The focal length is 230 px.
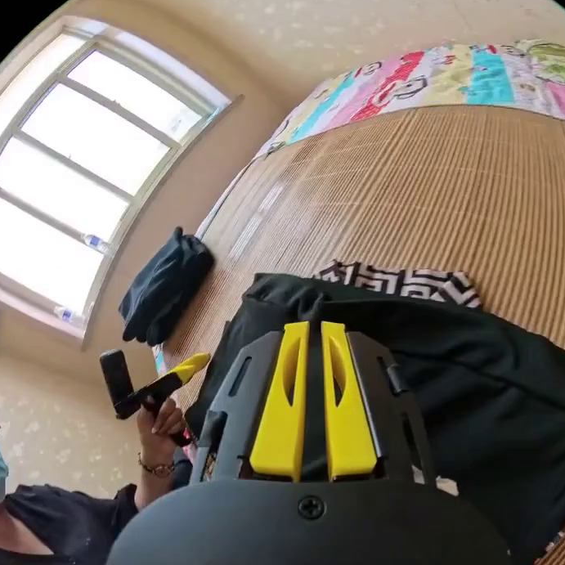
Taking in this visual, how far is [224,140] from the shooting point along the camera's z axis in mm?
1377

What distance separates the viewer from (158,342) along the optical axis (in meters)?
0.696

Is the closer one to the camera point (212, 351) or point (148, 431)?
point (148, 431)

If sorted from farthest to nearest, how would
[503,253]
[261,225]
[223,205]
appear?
[223,205]
[261,225]
[503,253]

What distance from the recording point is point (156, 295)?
65.0 centimetres

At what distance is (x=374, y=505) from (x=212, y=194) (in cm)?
158.7

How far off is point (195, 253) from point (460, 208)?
0.676m

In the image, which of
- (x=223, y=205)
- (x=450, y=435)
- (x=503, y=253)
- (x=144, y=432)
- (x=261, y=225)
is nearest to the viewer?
(x=450, y=435)

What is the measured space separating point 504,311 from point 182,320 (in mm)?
772

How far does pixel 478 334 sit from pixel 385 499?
7.39 inches

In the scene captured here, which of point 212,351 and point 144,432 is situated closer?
point 144,432

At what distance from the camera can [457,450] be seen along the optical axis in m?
0.115

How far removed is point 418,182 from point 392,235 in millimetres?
113

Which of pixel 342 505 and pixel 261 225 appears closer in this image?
pixel 342 505

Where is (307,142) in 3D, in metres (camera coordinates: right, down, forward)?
(0.073, -0.483, 0.721)

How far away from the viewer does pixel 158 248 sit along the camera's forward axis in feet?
4.380

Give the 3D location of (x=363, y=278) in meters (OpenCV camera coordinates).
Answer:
(0.103, -0.008, 0.283)

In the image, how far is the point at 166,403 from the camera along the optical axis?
32.2 cm

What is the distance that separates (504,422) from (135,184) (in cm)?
190.1

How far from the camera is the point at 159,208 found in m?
1.296

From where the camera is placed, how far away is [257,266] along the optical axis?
507 mm

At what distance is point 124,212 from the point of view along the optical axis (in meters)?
1.344

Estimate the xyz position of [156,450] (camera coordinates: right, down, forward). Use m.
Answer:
(-0.236, 0.278, 0.296)
